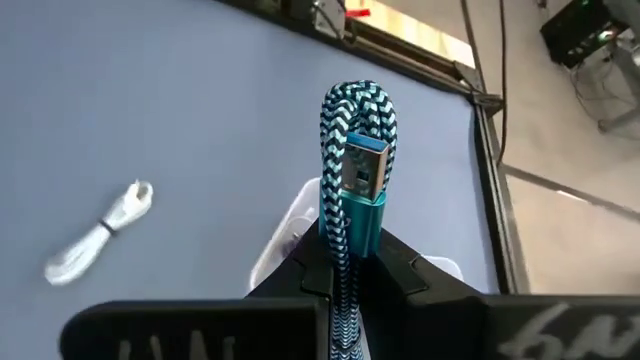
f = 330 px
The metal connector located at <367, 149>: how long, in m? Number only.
0.013
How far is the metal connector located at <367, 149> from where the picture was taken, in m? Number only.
0.073
